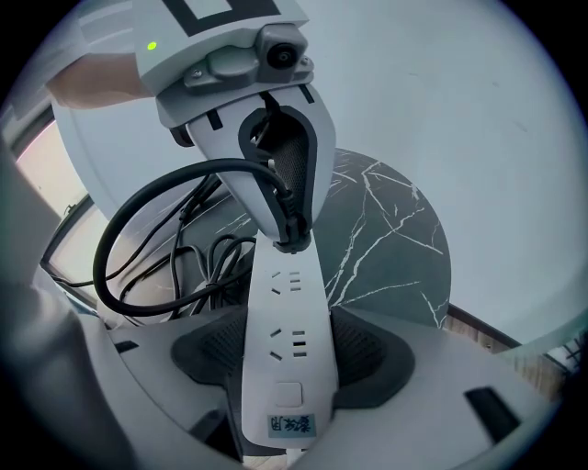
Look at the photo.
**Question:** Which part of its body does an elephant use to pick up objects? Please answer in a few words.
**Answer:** Its trunk

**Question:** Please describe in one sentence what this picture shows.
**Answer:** Two grippers are handling a white power strip and a black cable above a table.

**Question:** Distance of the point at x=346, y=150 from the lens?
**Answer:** 41.9 cm

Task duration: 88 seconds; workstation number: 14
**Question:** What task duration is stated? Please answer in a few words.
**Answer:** 88 seconds

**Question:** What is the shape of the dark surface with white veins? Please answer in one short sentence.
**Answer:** The surface is round.

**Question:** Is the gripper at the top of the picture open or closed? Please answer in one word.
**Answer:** Closed

